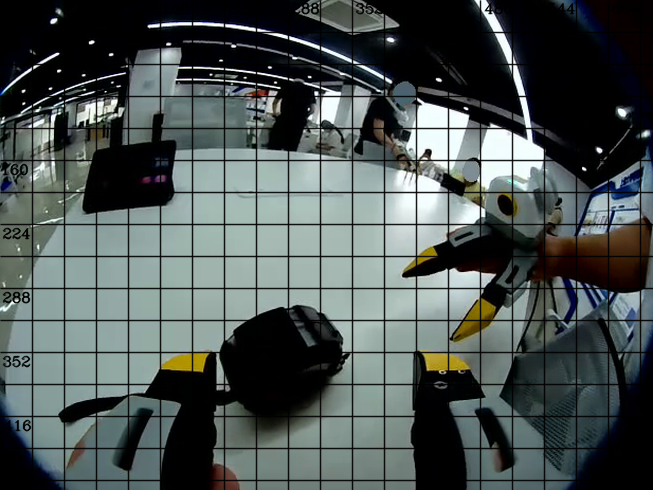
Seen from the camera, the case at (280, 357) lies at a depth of 0.11 m.
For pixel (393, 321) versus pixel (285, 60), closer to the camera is pixel (393, 321).
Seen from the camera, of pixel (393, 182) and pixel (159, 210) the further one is pixel (393, 182).
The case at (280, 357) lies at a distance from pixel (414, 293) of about 0.27 m.
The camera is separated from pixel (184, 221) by 0.34 m.
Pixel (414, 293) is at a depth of 0.33 m.
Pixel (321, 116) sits 5.98 m from the camera.
